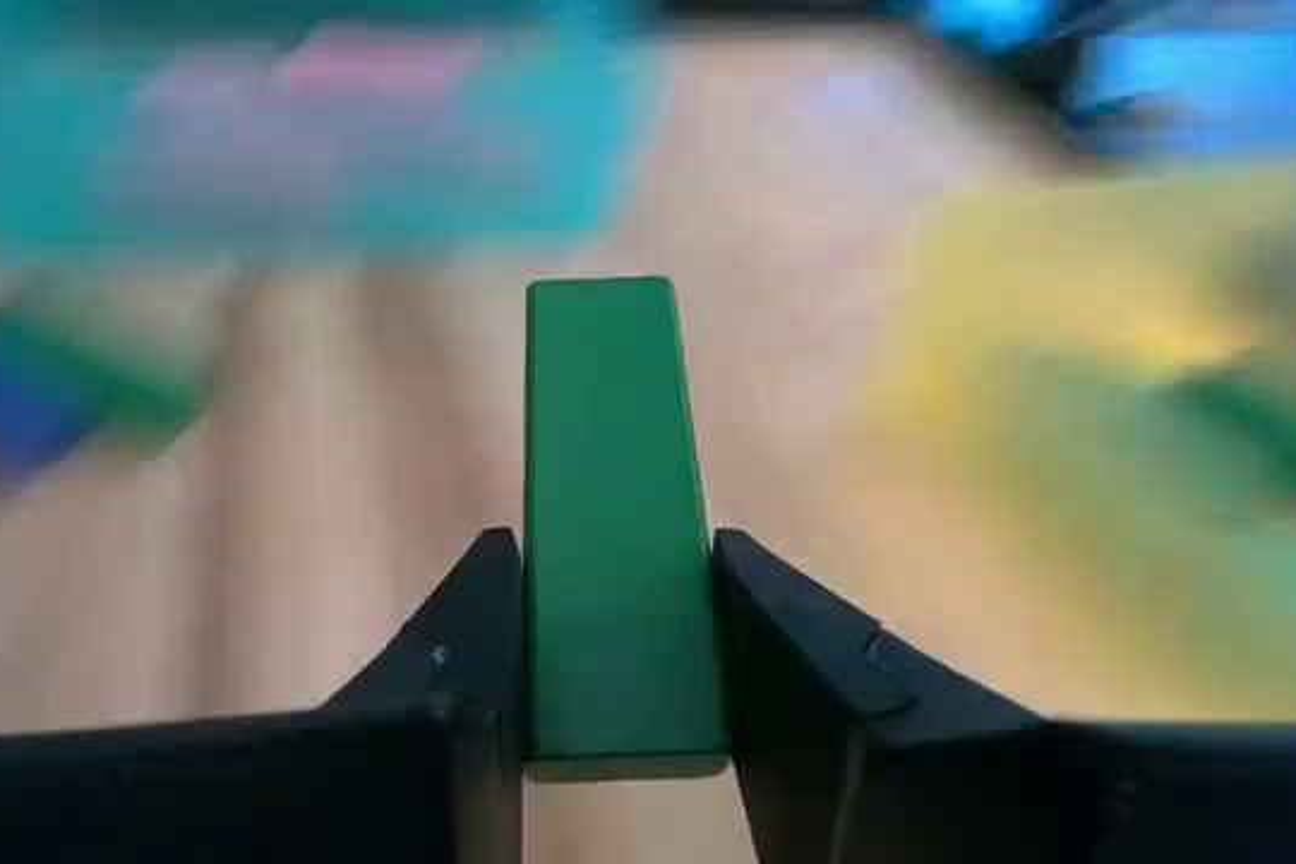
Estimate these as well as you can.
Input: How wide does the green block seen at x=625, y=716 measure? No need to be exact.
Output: 1in or so.
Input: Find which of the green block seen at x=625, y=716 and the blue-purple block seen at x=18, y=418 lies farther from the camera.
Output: The blue-purple block is deeper.
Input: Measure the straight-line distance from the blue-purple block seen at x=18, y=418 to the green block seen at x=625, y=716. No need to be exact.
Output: Around 8in.
